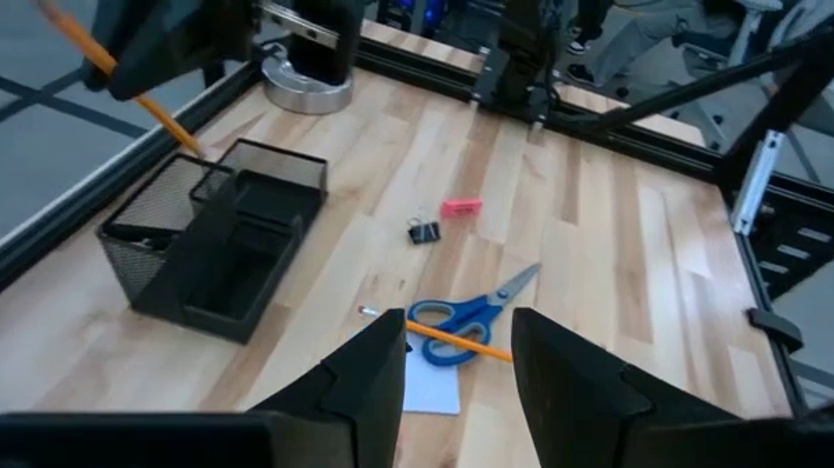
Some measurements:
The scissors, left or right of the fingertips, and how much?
1.5 inches to the right
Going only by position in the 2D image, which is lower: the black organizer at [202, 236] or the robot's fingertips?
the robot's fingertips
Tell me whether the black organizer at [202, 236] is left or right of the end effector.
left
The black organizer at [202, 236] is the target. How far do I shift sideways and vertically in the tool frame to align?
7.5 inches to the left and 2.2 inches down
